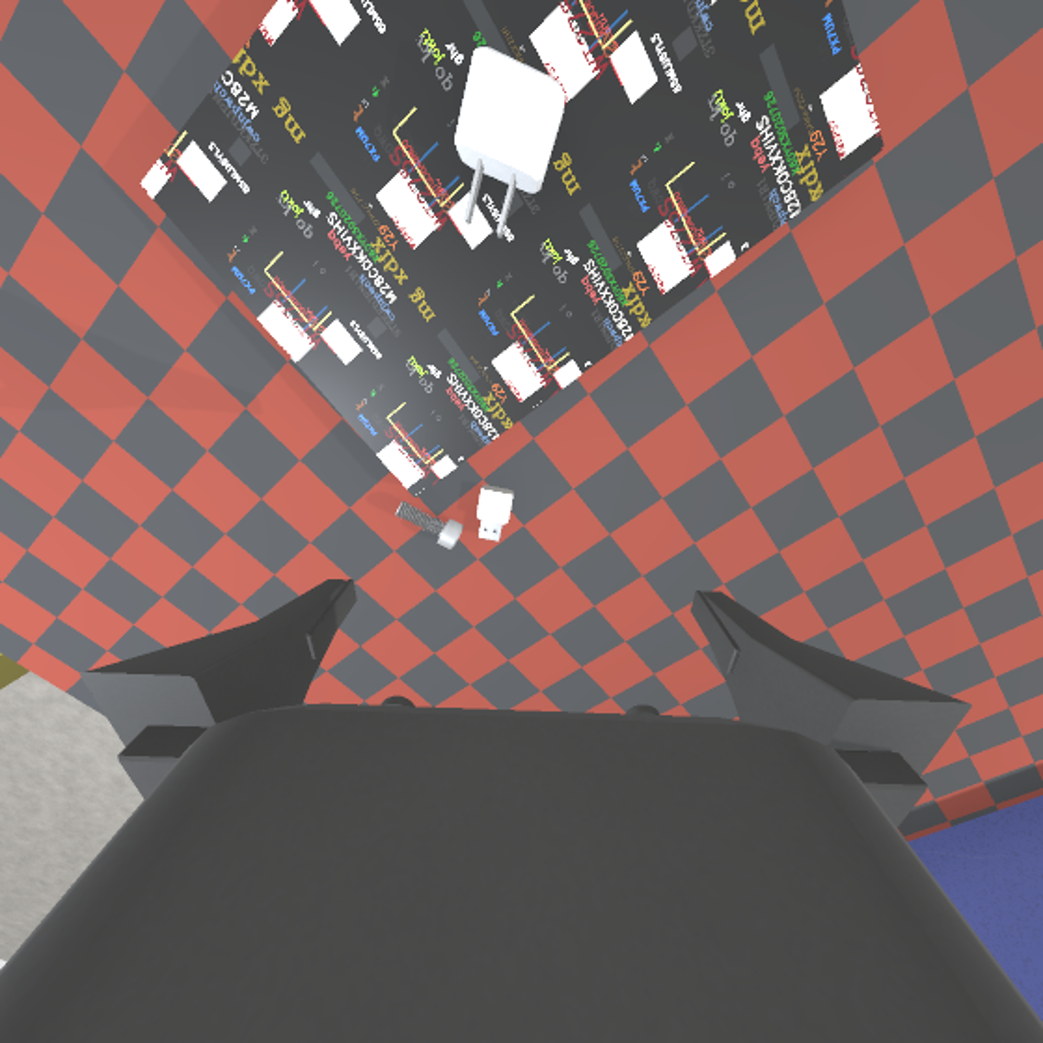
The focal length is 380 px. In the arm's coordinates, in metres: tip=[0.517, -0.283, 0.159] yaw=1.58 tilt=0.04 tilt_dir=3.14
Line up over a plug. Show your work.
Plug: at (494, 511)
Spot straight below the gripper: (526, 483)
Error right in the image ≈ -0.017 m
Error up in the image ≈ -0.013 m
Image right, in the arm's axes = (cos(yaw), sin(yaw)) = (cos(1.58), sin(1.58)) = (-0.009, 1.000)
Image up, in the arm's axes = (-sin(yaw), cos(yaw)) = (-1.000, -0.009)
Move = error right * image right + error up * image up = -0.017 * (-0.009, 1.000) + (-0.013) * (-1.000, -0.009) = (0.013, -0.017) m
Goal = tip + move = (0.517, -0.283) + (0.013, -0.017) = (0.530, -0.300) m
Distance to move = sqrt(0.013^2 + (-0.017)^2) = 0.021 m
Lined up before the move (within 0.02 m)? 0.021 >= 0.02, so no
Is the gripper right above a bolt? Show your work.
Bolt: at (433, 524)
Spot straight below the gripper: (526, 483)
Error right in the image ≈ -0.051 m
Error up in the image ≈ -0.022 m
Image right, in the arm's axes = (cos(yaw), sin(yaw)) = (cos(1.58), sin(1.58)) = (-0.009, 1.000)
Image up, in the arm's axes = (-sin(yaw), cos(yaw)) = (-1.000, -0.009)
Move = error right * image right + error up * image up = -0.051 * (-0.009, 1.000) + (-0.022) * (-1.000, -0.009) = (0.022, -0.051) m
Goal = tip + move = (0.517, -0.283) + (0.022, -0.051) = (0.539, -0.334) m
Distance to move = sqrt(0.022^2 + (-0.051)^2) = 0.056 m
Lined up (within 0.02 m)? 0.056 >= 0.02, so no
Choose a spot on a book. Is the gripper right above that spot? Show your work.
Book: at (578, 261)
Spot straight below the gripper: (526, 483)
Error right in the image ≈ 0.019 m
Error up in the image ≈ 0.101 m
Image right, in the arm's axes = (cos(yaw), sin(yaw)) = (cos(1.58), sin(1.58)) = (-0.009, 1.000)
Image up, in the arm's axes = (-sin(yaw), cos(yaw)) = (-1.000, -0.009)
Move = error right * image right + error up * image up = 0.019 * (-0.009, 1.000) + 0.101 * (-1.000, -0.009) = (-0.101, 0.018) m
Goal = tip + move = (0.517, -0.283) + (-0.101, 0.018) = (0.416, -0.265) m
Distance to move = sqrt((-0.101)^2 + 0.018^2) = 0.103 m
Lined up (within 0.02 m)? 0.103 >= 0.02, so no
